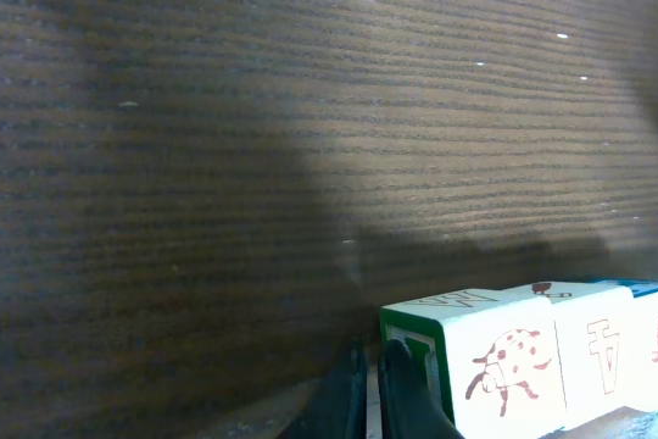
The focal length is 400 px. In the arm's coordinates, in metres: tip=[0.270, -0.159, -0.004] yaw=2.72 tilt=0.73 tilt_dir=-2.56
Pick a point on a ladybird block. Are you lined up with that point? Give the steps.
Ladybird block: at (498, 365)
Where the gripper would land if lowered straight down: (361, 357)
Error right in the image: about 0.017 m
Error up in the image: about 0.002 m
Image right, in the arm's axes = (cos(yaw), sin(yaw)) = (cos(2.72), sin(2.72)) = (-0.912, 0.409)
Image up, in the arm's axes = (-sin(yaw), cos(yaw)) = (-0.409, -0.912)
Move = error right * image right + error up * image up = 0.017 * (-0.912, 0.409) + 0.002 * (-0.409, -0.912) = (-0.016, 0.005) m
Target = tip + move = (0.270, -0.159) + (-0.016, 0.005) = (0.254, -0.154) m
Distance to move = sqrt((-0.016)^2 + 0.005^2) = 0.017 m
Lined up (within 0.02 m)? 0.017 < 0.02, so yes
